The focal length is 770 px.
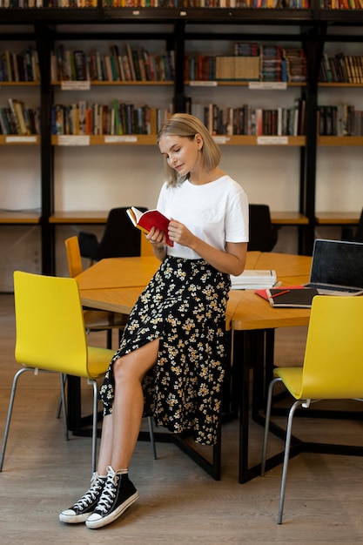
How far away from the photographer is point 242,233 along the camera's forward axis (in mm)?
2961

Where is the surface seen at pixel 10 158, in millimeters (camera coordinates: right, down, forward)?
(-1525, -1016, 6840)

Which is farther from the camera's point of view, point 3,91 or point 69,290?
point 3,91

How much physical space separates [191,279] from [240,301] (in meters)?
0.35

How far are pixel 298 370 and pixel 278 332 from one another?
2.58 metres

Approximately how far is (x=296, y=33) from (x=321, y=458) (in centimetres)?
434

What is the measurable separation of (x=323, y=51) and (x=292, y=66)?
1.18 ft

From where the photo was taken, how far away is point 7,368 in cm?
466

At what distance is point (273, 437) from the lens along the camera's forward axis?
11.8 ft

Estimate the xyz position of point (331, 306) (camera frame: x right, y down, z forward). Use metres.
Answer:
(0.52, 0.12, 2.66)

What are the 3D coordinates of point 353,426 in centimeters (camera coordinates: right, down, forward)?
(84, 74, 371)

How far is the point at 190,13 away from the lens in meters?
5.99

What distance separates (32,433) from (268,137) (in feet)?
11.9

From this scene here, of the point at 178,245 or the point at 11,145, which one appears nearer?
the point at 178,245

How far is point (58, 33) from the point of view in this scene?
21.4 ft

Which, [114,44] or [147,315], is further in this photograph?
[114,44]

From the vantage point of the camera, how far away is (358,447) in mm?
3330

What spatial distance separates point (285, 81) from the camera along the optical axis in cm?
632

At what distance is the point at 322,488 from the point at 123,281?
133cm

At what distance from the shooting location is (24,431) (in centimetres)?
361

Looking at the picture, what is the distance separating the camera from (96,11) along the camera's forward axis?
19.7ft
